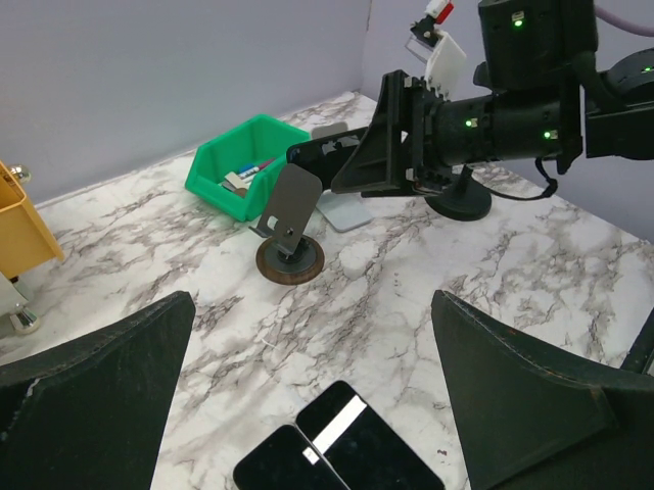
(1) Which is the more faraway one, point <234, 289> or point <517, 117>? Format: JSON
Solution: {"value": "point <234, 289>"}
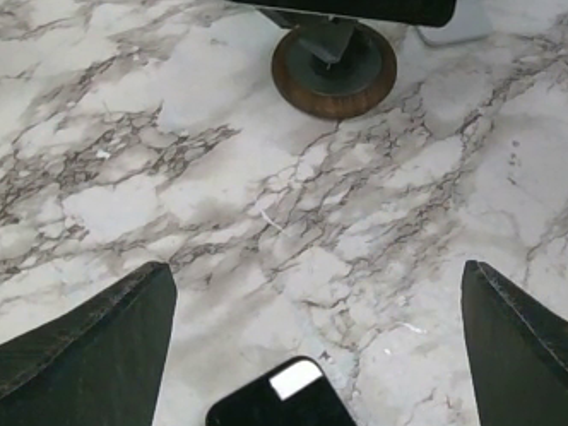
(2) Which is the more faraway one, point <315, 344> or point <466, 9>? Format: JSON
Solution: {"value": "point <466, 9>"}
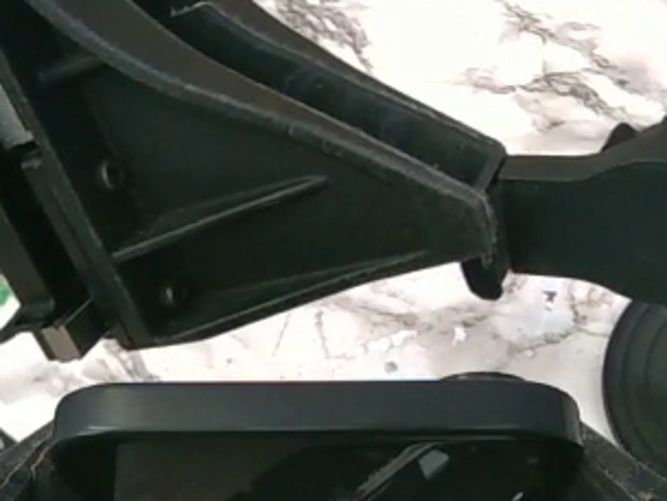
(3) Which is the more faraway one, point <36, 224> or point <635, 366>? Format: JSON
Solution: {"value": "point <635, 366>"}
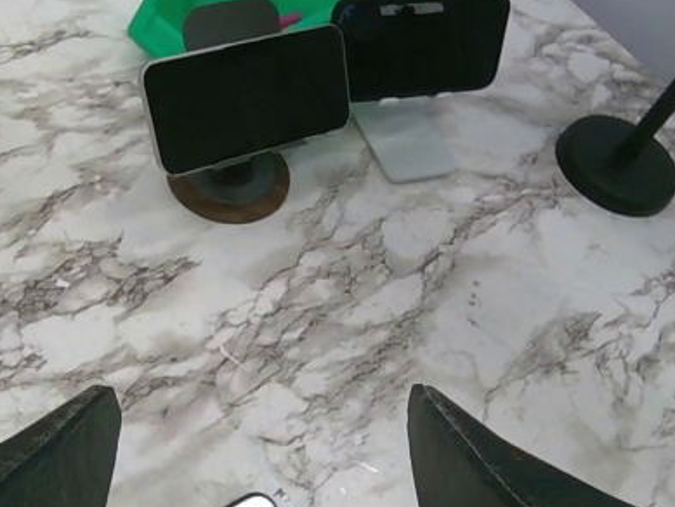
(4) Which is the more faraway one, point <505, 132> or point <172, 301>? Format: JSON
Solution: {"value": "point <505, 132>"}
